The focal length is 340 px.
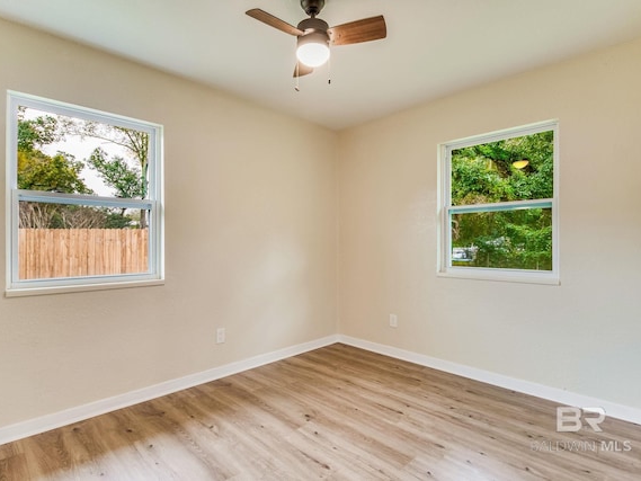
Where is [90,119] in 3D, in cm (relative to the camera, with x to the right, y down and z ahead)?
(-166, -87, 240)

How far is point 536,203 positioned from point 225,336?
2.86 m

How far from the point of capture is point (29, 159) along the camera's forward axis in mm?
2150

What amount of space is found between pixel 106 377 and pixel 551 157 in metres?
3.73

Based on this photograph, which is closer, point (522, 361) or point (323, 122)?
point (522, 361)

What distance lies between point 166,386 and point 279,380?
0.93 m

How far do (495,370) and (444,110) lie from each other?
2.37 meters

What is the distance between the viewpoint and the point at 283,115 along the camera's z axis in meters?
3.58

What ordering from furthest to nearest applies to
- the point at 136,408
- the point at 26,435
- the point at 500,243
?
the point at 500,243
the point at 136,408
the point at 26,435

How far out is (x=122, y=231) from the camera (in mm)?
2544

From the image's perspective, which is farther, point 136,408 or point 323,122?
point 323,122

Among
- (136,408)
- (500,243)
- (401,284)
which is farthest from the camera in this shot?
(401,284)

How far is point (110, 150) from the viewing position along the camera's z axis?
8.17ft

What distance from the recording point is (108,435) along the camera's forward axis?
2.09 metres

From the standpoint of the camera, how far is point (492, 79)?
2.88 metres

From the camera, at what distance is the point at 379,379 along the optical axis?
120 inches

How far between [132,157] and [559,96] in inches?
130

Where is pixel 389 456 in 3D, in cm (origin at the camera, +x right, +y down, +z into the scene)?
(38, 122, 194)

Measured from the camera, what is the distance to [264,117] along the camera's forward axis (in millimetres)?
3400

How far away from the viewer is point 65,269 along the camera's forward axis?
2285 mm

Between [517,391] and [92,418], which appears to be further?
[517,391]

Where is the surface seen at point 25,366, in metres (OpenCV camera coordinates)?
(-1.84, 0.79, 2.06)

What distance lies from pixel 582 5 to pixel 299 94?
79.5 inches
